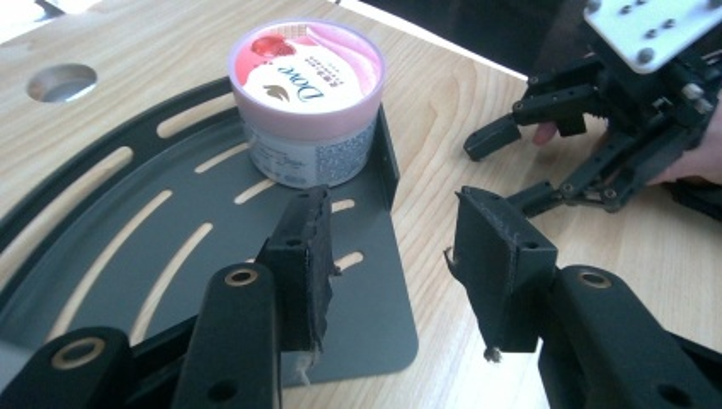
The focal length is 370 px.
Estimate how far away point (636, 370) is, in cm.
5.0
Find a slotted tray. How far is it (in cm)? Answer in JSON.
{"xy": [128, 254], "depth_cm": 22.2}
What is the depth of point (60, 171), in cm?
20.4
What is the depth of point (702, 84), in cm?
18.7
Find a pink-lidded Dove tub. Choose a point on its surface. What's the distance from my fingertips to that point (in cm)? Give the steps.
Where the fingertips would meet: at (392, 229), depth ≈ 11.4 cm
Pink-lidded Dove tub: at (307, 103), depth ≈ 20.6 cm
Ahead = object depth − fingertip depth = 20.6 − 11.4 = 9.2 cm
Right of the fingertips ≈ -4.0 cm
Down from the fingertips ≈ -6.4 cm
Straight-line distance = √(ahead² + right² + down²) = √(9.2² + (-4.0)² + (-6.4)²) = 11.9 cm
